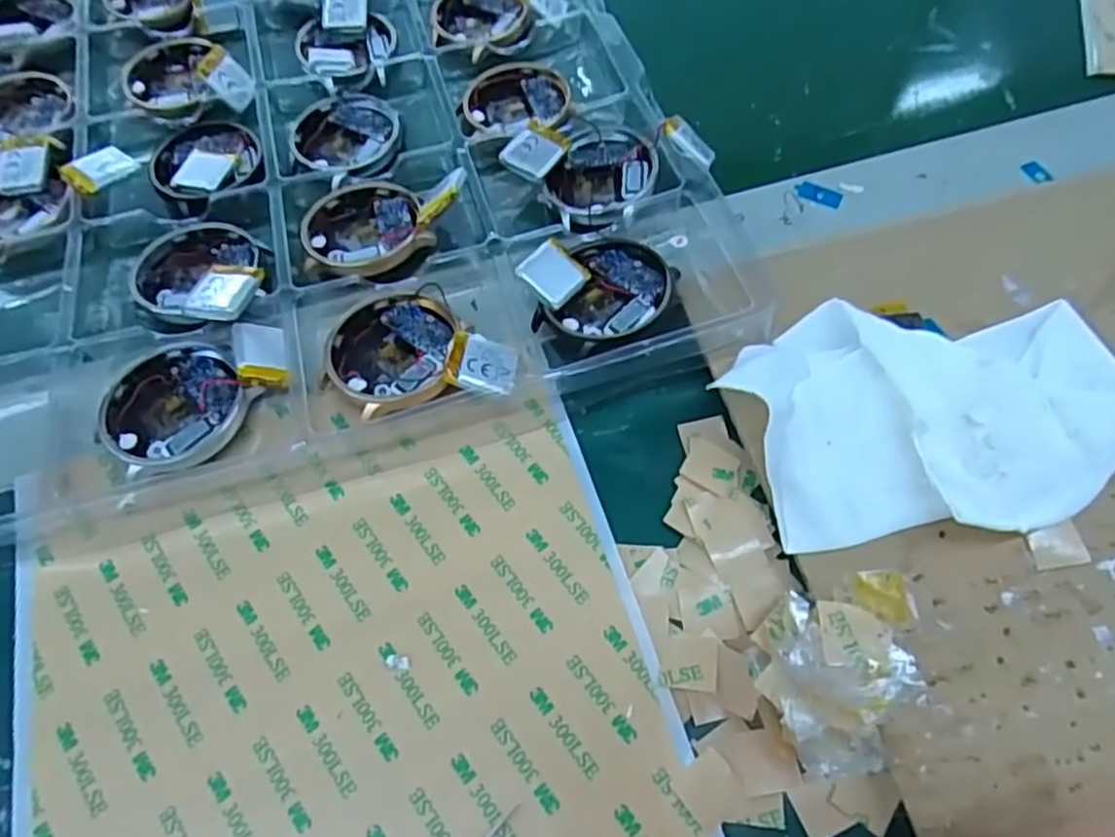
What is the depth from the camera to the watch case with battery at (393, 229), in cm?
26.6
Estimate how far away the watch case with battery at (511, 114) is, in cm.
29.4
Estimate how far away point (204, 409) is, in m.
0.23
